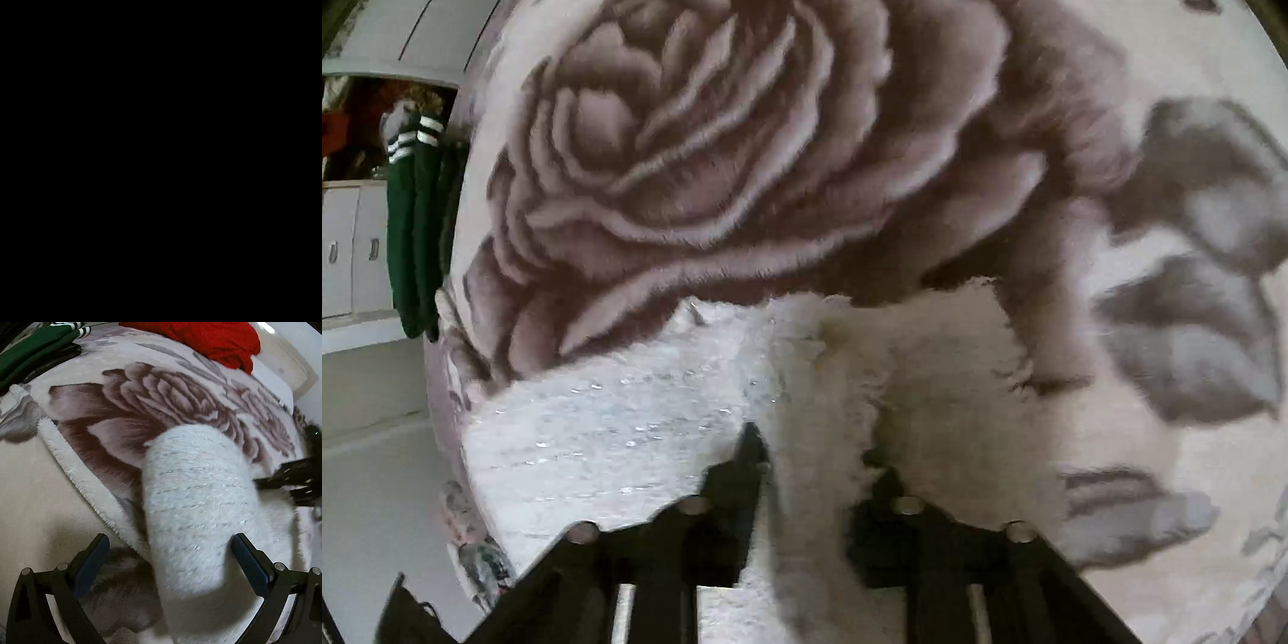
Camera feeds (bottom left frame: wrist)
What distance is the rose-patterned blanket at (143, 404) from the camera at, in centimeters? Roughly 25.7 centimeters from the viewpoint.
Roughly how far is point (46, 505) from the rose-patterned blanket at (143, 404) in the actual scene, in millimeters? It's about 230 millimeters.
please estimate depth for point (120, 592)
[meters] It's roughly 0.142 meters from the lens.
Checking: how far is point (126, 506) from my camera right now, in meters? Maybe 0.181 meters.
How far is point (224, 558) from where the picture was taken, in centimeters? Its depth is about 10.7 centimeters.
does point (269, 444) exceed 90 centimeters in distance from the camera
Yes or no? no
